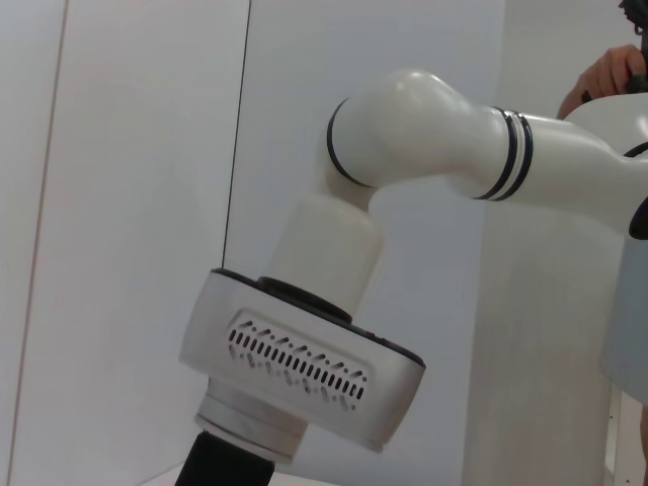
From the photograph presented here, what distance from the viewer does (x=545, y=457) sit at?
1433mm

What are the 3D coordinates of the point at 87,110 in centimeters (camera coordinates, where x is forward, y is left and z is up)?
(60.4, 22.3, 13.1)

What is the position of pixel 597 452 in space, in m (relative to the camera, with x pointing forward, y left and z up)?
(1.421, -0.640, -0.472)

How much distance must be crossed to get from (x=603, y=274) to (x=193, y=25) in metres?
1.114

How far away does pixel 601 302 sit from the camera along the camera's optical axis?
1440 millimetres

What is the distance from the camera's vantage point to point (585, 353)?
4.732ft

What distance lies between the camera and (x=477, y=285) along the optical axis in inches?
32.82

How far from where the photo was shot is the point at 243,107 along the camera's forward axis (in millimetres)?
898

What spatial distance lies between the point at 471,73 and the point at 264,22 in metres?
0.303

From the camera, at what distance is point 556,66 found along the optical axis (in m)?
1.510

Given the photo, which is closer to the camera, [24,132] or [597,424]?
[24,132]

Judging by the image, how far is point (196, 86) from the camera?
2.586ft

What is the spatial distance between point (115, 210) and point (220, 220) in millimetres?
229

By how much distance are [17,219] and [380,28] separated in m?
0.553

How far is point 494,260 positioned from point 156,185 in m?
0.983

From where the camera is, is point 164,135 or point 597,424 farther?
point 597,424

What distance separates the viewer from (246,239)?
892 millimetres

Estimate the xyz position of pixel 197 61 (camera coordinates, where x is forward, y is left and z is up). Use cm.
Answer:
(78.5, 15.1, 23.4)

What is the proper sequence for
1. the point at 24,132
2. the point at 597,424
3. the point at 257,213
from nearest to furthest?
the point at 24,132
the point at 257,213
the point at 597,424

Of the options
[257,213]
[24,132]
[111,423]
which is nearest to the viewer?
[24,132]

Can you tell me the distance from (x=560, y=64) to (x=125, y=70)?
1.192 m

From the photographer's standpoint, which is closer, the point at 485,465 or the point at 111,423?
the point at 111,423

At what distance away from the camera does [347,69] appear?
872 mm
